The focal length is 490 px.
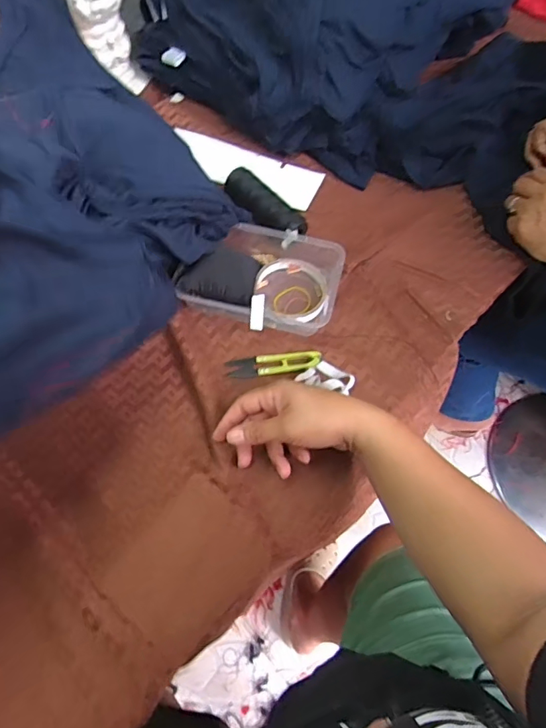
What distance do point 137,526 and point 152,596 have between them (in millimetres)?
57

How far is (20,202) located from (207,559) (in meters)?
0.326

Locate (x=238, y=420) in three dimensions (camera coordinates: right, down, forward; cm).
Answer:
(-3.2, 5.2, 45.2)

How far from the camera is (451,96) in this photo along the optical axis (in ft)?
2.233

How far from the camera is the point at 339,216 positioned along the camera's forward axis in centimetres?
63.1

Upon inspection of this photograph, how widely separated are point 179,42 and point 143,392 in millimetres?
520

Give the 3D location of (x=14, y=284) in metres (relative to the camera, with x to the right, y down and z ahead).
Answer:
(-0.186, -0.057, 0.349)

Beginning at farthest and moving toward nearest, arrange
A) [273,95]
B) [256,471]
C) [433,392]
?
[273,95] → [433,392] → [256,471]

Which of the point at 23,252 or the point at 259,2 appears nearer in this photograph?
the point at 23,252

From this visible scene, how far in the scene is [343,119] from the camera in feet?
2.060

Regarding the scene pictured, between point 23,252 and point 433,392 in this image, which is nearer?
point 23,252

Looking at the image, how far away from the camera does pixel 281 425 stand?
1.349 feet

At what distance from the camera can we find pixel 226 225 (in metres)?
0.532

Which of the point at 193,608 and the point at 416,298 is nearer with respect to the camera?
the point at 193,608

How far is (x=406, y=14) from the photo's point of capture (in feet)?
2.054

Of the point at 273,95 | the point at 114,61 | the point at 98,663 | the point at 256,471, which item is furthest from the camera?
the point at 114,61

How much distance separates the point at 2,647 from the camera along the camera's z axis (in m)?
0.361

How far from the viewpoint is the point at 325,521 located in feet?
1.515

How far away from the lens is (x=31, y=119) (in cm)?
42.1

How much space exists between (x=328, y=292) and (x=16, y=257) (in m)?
0.308

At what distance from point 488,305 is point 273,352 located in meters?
0.259

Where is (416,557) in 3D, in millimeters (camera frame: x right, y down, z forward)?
(116, 156, 393)

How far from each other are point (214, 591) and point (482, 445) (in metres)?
0.947
